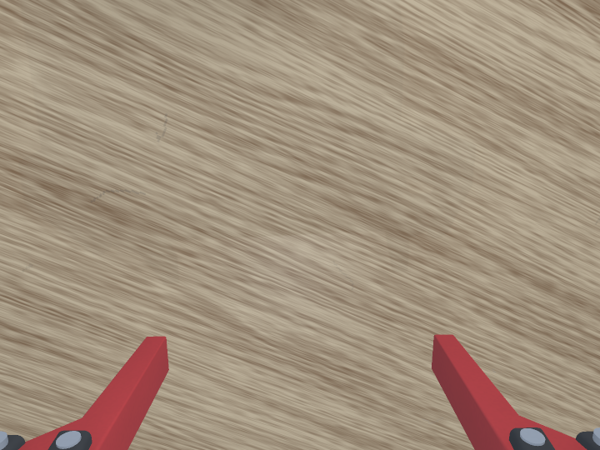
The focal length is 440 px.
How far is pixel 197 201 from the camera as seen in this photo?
0.552ft

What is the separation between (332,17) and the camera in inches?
6.13

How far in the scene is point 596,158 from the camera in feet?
0.576

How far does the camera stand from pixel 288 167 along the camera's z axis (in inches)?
6.59

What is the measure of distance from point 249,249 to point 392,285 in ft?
0.200

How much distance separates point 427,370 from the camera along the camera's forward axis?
7.62 inches

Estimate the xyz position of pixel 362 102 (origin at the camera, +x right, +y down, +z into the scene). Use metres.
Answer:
(0.023, -0.046, 0.164)

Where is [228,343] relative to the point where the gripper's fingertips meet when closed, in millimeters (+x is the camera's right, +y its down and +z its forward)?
(-30, 9, 45)

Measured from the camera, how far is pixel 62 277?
0.171 meters

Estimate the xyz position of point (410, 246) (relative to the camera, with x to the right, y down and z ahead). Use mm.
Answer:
(45, 9, 179)

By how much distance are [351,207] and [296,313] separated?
50mm

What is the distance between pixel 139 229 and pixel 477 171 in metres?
0.134

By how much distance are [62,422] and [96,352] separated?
0.037 metres

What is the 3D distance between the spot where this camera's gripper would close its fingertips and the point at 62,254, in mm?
101

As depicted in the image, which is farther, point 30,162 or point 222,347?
point 222,347

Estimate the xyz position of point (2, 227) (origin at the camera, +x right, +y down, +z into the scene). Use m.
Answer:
(-0.112, 0.001, 0.165)

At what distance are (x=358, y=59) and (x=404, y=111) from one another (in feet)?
0.084

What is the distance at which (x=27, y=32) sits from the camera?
150 millimetres

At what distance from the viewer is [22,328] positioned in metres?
0.175

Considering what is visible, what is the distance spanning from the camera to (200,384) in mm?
187

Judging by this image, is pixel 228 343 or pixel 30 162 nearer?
pixel 30 162
